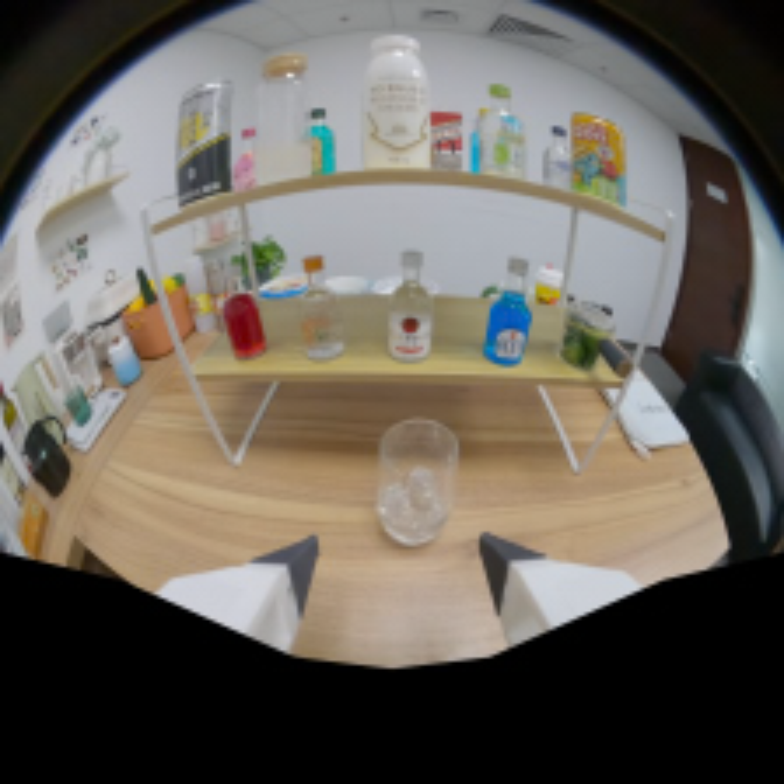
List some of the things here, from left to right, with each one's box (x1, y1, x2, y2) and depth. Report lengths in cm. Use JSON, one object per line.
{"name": "two-tier shelf rack", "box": [140, 168, 676, 472], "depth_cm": 28.5}
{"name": "red liquid bottle", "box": [224, 276, 266, 360], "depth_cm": 26.8}
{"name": "clear glass bottle", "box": [301, 256, 343, 360], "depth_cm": 25.6}
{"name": "clear glass bottle", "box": [312, 108, 336, 175], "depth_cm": 24.2}
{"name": "clear glass cup", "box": [378, 420, 458, 546], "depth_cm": 28.2}
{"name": "clear glass bottle", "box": [388, 252, 434, 360], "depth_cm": 24.7}
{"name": "blue liquid bottle", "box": [483, 259, 532, 368], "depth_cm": 24.8}
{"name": "glass jar", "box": [560, 301, 616, 371], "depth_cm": 24.5}

